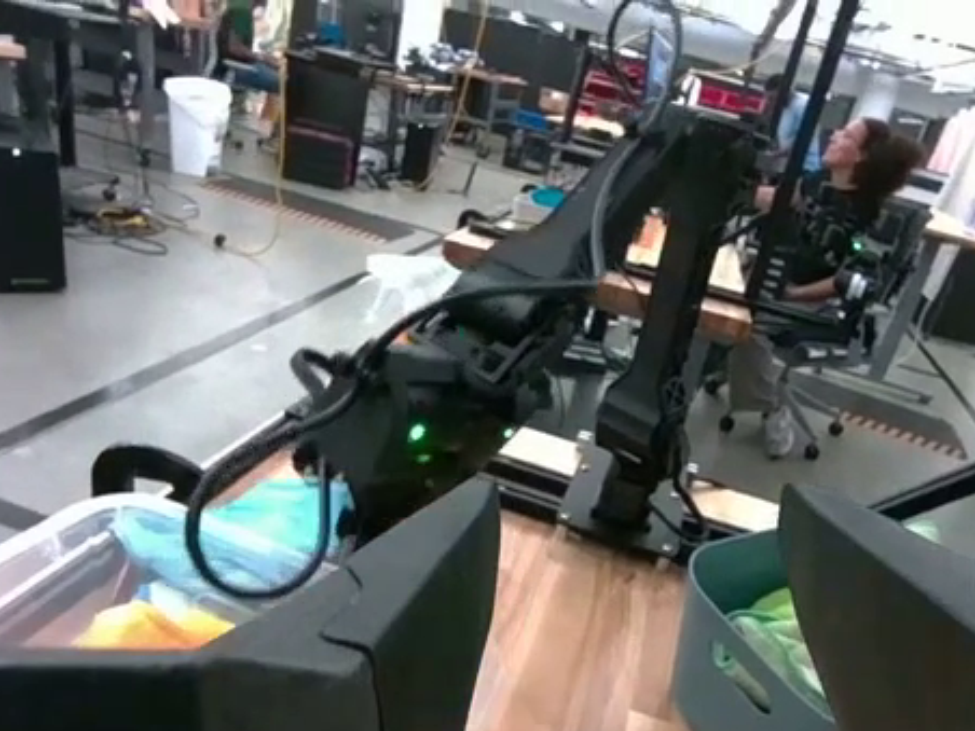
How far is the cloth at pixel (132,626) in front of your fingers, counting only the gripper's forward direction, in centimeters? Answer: 18.1 centimeters.
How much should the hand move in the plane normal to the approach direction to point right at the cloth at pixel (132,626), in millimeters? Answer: 232 millimeters to the left, 166 millimeters down.
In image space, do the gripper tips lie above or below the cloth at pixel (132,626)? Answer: Above.
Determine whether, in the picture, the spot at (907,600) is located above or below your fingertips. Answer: Below.
